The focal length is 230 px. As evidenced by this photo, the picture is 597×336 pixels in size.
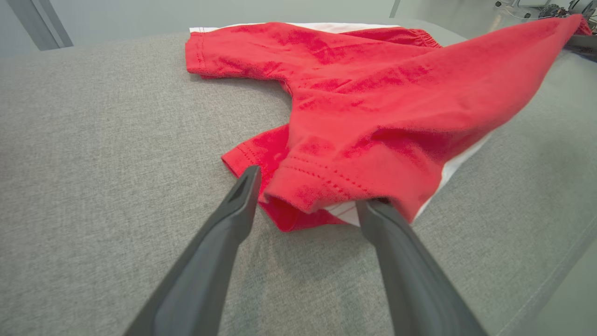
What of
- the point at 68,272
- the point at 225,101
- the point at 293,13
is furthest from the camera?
the point at 293,13

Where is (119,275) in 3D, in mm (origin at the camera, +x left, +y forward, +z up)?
(89, 109, -58)

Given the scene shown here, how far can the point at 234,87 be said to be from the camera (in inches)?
8.31

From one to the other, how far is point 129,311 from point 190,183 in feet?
0.234

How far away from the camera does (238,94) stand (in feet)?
0.676

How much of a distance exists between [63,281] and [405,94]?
0.773 feet

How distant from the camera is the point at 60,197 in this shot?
0.410 ft

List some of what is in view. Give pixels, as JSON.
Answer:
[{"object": "leg hem", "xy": [322, 186]}]

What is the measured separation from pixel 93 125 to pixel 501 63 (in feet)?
1.027

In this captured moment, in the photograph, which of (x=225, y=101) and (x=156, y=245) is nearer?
(x=156, y=245)

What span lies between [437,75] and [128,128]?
24.0cm

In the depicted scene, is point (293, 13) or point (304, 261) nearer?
point (304, 261)

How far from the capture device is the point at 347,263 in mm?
133

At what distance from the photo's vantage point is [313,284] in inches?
4.88

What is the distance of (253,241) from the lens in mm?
130

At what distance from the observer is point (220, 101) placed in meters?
0.195

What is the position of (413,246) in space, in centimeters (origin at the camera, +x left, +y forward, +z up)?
(-3.4, 6.6, -2.6)

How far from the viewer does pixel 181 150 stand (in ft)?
0.518
